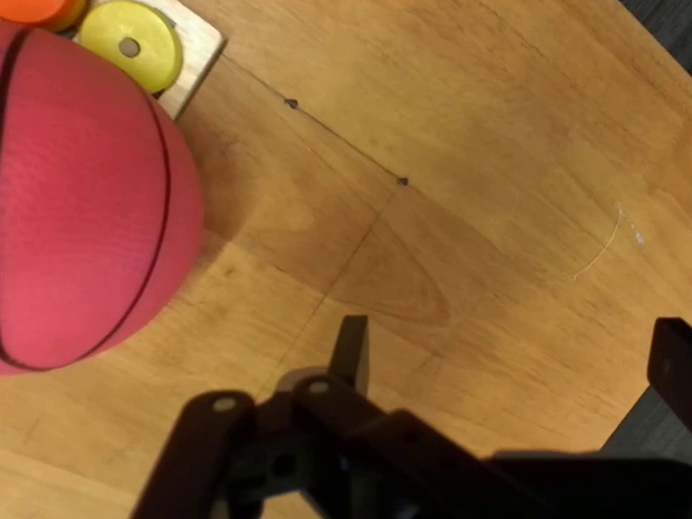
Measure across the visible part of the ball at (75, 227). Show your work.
Physical size ≈ 10.4 cm
Edges: (75, 44), (75, 361)
Apparent size = 361 − 44 = 317 px
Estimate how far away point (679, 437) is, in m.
1.609
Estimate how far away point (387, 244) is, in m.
0.289
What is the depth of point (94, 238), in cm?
15.7
